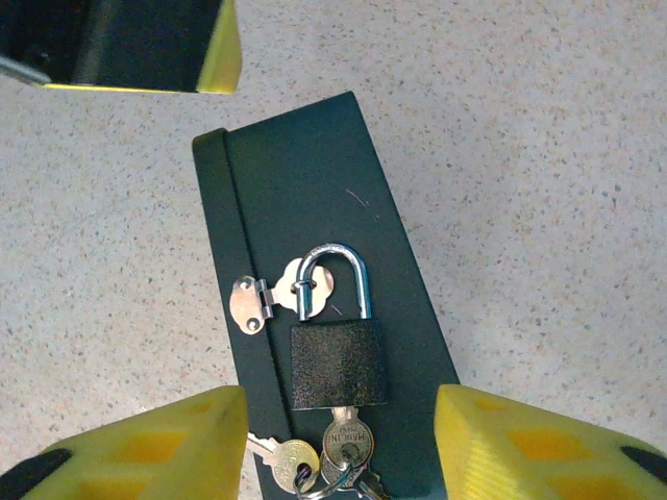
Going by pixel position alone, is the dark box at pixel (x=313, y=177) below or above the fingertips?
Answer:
Above
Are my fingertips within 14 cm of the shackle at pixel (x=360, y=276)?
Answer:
Yes
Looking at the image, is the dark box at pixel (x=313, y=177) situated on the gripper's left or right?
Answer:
Left
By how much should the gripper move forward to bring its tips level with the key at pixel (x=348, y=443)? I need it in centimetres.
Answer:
2.6 cm
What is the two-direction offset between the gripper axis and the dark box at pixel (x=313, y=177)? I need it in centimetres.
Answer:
Left 1.1 cm, up 2.4 cm
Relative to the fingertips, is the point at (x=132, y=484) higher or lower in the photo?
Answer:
Lower
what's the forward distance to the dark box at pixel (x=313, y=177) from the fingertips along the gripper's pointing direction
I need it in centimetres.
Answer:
10.3 cm
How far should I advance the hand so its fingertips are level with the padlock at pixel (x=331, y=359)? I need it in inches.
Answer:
1.6 in
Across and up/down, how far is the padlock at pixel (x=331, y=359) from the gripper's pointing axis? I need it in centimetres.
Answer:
Left 0.3 cm, down 2.2 cm
